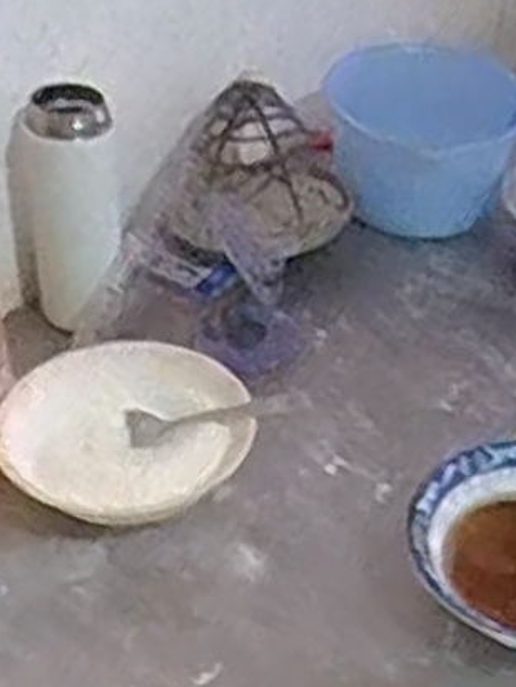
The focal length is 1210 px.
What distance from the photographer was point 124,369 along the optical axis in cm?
88.6

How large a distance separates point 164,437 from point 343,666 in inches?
8.61

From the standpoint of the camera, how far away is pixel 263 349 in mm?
983

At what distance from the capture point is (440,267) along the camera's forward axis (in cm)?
109.0

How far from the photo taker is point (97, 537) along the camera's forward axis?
2.660 feet

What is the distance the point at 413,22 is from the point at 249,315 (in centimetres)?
59.9

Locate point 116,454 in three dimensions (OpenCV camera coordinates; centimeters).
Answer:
(-9.8, 7.8, 84.9)

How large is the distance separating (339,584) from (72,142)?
373mm

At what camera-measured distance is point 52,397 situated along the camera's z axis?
85.8 cm

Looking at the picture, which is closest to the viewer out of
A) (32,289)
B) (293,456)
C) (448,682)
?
(448,682)

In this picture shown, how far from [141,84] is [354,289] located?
0.783 ft

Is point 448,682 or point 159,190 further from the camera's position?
point 159,190

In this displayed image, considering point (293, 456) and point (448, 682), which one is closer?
point (448, 682)

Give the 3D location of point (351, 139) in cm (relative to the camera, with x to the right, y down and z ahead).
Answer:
(8.4, -18.0, 109.6)

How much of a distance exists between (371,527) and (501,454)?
104 mm

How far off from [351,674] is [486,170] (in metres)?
0.526

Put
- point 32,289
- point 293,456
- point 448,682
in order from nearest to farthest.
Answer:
point 448,682 → point 293,456 → point 32,289

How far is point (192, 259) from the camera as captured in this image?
1.073 m

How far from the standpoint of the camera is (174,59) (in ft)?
3.387

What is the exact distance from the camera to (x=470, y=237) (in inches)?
43.33

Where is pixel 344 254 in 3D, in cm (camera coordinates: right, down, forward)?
(7.8, -7.8, 108.7)

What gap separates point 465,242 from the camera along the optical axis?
110.3cm
